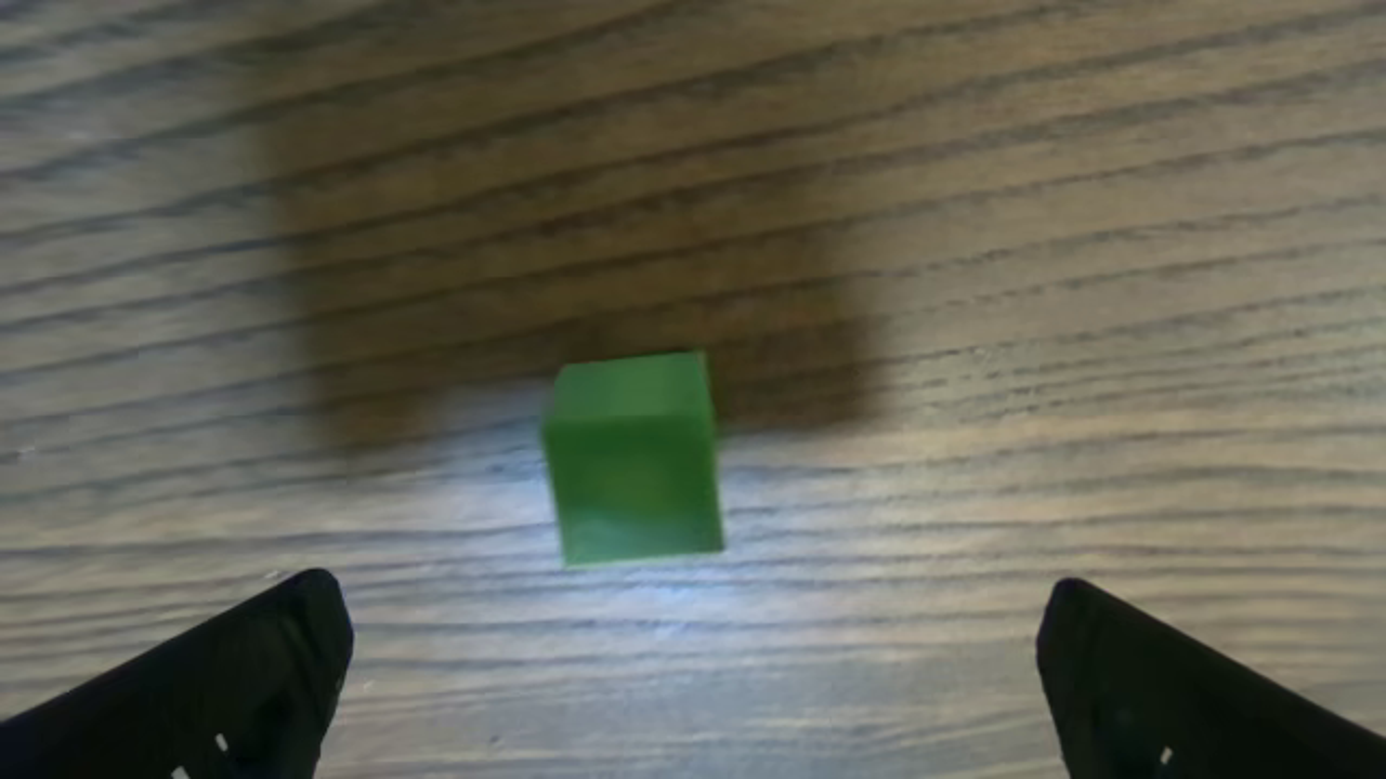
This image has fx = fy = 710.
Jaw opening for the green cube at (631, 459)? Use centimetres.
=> The green cube at (631, 459) is roughly 2.6 centimetres across.
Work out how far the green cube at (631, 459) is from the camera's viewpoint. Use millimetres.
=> In this image, the depth of the green cube at (631, 459) is roughly 109 millimetres.
